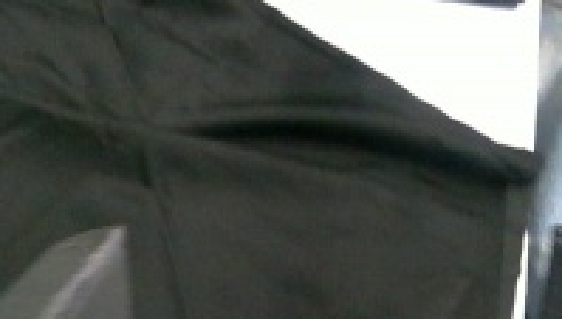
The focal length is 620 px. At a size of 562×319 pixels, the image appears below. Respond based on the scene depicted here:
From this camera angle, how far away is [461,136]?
0.23m

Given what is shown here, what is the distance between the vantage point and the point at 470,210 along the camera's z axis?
20.8 centimetres

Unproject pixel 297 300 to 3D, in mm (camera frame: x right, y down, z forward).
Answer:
(5, 42, 179)

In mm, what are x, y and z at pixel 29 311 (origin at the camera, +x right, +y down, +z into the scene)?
(-29, 18, 70)

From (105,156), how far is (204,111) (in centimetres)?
3.8

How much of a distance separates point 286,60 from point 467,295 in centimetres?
10.8

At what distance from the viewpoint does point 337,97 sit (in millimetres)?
227

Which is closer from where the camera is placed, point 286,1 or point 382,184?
point 382,184

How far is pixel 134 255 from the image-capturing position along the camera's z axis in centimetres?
18.0

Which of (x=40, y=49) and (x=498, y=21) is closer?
(x=40, y=49)

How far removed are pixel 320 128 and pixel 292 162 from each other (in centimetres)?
1.8

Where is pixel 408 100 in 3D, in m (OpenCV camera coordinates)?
(0.048, -0.022, 0.233)

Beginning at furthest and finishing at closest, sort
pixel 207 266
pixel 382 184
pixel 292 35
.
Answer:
pixel 292 35 > pixel 382 184 > pixel 207 266

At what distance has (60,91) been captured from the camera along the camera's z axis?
20.8 cm

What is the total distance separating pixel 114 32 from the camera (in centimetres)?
22.8

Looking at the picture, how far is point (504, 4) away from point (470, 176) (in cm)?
10.1

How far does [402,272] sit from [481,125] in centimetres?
7.4

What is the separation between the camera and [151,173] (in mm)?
196

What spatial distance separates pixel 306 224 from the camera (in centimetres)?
19.5

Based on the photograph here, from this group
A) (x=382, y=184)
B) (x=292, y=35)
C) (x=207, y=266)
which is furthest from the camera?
(x=292, y=35)

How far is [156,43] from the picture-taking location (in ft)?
0.75

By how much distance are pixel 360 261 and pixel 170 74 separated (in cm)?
9.4

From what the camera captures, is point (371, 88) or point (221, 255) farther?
point (371, 88)
